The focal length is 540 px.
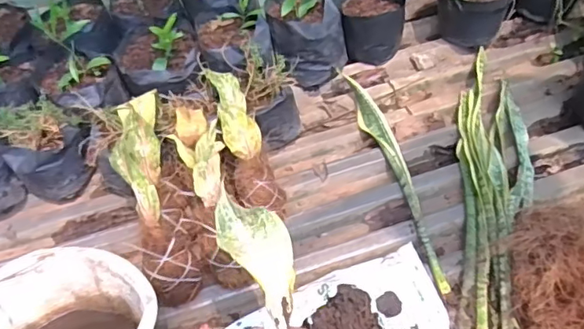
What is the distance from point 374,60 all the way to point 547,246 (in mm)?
550

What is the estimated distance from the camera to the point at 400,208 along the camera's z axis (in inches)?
35.55

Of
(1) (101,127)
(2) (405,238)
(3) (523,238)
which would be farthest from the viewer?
(1) (101,127)

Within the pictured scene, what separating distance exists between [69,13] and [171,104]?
0.306 meters

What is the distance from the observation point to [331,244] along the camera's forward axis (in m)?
0.895

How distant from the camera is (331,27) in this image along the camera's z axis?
3.408ft

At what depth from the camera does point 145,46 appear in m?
1.037

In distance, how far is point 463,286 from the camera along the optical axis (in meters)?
0.785

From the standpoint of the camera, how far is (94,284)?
2.415ft

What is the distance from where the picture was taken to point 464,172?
91.4 centimetres

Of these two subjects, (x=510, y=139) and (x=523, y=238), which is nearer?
(x=523, y=238)

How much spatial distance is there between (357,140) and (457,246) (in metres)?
0.279

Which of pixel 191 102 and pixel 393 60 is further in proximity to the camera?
pixel 393 60

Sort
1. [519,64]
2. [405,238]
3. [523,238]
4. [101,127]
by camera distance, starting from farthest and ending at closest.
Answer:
1. [519,64]
2. [101,127]
3. [405,238]
4. [523,238]

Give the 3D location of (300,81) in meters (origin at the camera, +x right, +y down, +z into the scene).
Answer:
(0.018, -0.170, 1.097)

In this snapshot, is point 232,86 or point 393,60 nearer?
point 232,86

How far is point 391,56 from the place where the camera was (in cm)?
112.3

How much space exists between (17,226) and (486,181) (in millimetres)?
811

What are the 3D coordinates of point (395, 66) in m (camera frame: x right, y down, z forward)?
(0.218, -0.206, 1.124)

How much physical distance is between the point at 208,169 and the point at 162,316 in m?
0.229

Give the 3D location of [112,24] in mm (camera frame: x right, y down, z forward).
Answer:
(-348, -271, 1044)

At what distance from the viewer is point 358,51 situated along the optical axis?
111.4 cm

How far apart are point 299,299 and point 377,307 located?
0.353 ft
